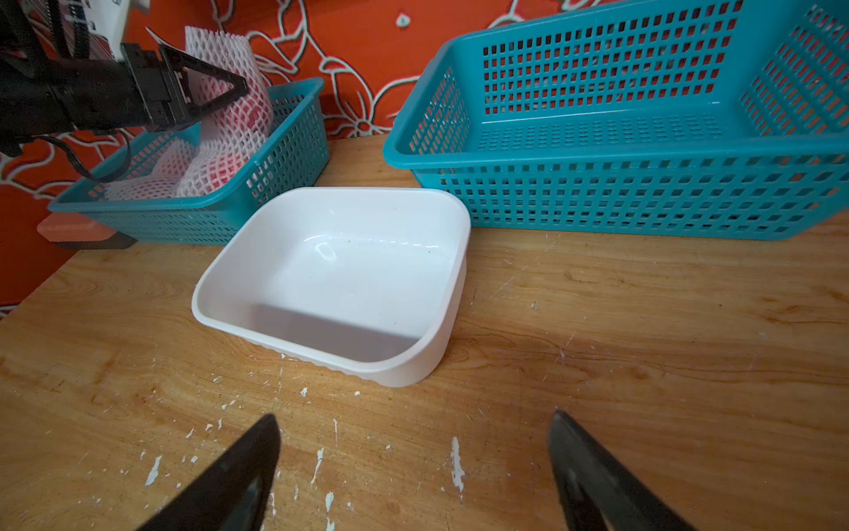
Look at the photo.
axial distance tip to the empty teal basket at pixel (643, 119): 33.3 centimetres
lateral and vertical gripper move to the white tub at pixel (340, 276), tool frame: left 8.7 centimetres, down 7.8 centimetres
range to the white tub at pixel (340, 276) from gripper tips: 25.5 centimetres
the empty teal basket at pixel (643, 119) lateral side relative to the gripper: right
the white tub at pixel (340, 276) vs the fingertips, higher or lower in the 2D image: higher
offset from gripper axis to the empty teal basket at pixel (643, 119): right 27.4 centimetres, up 6.8 centimetres
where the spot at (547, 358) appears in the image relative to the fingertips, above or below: above
